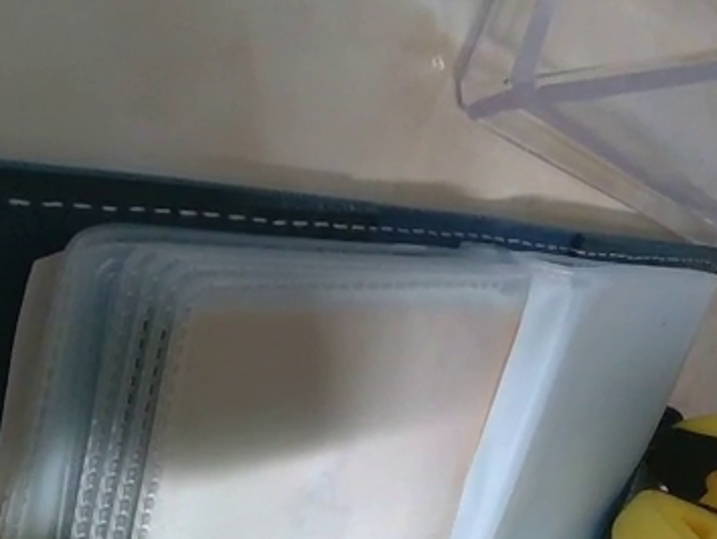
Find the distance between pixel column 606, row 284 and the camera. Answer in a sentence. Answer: The depth of pixel column 606, row 284 is 133 millimetres.
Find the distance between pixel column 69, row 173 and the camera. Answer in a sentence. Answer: The depth of pixel column 69, row 173 is 77 millimetres.
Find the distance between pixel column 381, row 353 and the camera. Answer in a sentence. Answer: The depth of pixel column 381, row 353 is 100 millimetres.
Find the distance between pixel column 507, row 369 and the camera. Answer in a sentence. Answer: The depth of pixel column 507, row 369 is 121 millimetres.
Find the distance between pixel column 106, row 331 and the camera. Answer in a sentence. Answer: The depth of pixel column 106, row 331 is 78 millimetres.
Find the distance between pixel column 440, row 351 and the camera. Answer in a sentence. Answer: The depth of pixel column 440, row 351 is 108 millimetres.
